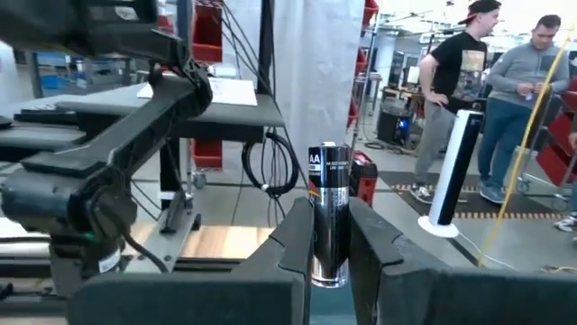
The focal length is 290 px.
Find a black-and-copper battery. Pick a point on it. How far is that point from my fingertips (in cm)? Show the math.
Where the fingertips would meet: pixel (321, 213), depth ≈ 10.9 cm
Black-and-copper battery: pixel (329, 156), depth ≈ 9.8 cm
Forward = object depth - fingertip depth = 9.8 - 10.9 = -1.1 cm
Right of the fingertips ≈ 0.2 cm
Down from the fingertips ≈ -2.1 cm
Distance = sqrt(forward^2 + right^2 + down^2) = sqrt((-1.1)^2 + 0.2^2 + (-2.1)^2) = 2.4 cm
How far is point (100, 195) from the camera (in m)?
0.264
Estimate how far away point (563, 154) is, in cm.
284.1
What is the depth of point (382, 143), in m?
4.683
